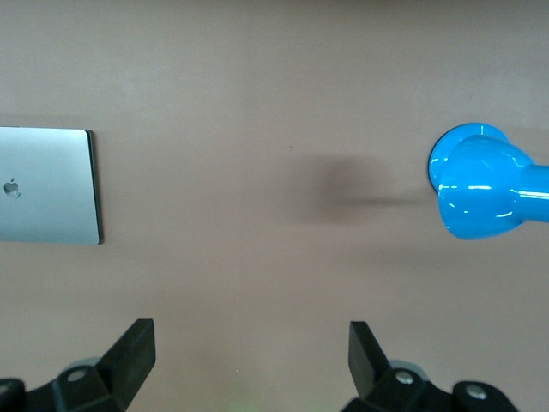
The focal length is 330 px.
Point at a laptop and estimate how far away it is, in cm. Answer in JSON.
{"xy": [48, 193], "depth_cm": 59.9}
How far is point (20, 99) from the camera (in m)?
0.572
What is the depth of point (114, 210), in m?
0.612
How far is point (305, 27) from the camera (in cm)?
53.6
